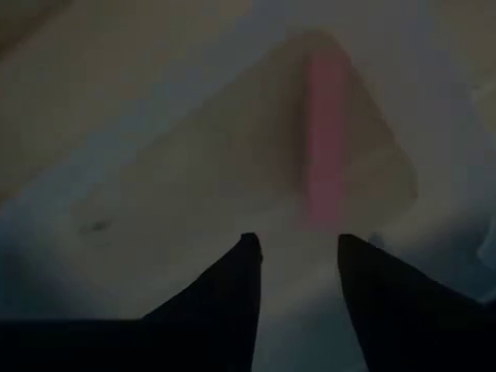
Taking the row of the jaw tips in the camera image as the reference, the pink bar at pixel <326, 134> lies above it.
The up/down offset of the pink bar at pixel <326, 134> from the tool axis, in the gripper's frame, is 0.022 m up.
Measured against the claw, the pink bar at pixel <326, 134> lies right.
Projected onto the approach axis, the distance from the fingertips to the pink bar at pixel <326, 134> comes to 0.080 m.
